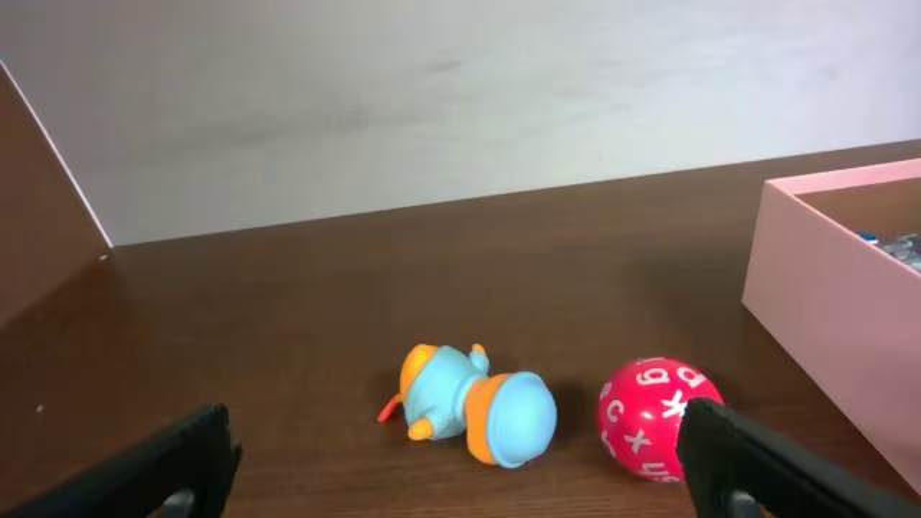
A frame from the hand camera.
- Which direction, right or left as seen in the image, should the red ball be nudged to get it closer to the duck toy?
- Left.
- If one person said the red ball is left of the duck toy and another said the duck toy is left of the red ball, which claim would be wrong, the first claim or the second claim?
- The first claim.
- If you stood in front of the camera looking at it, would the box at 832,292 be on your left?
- Yes.
